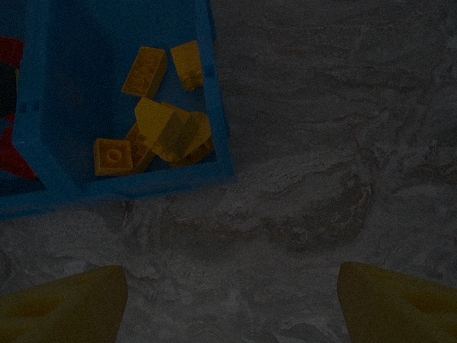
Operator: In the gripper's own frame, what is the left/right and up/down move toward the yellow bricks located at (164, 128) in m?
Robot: 0.053 metres left; 0.007 metres up.
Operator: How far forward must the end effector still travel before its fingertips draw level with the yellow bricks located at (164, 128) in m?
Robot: 0.148 metres.
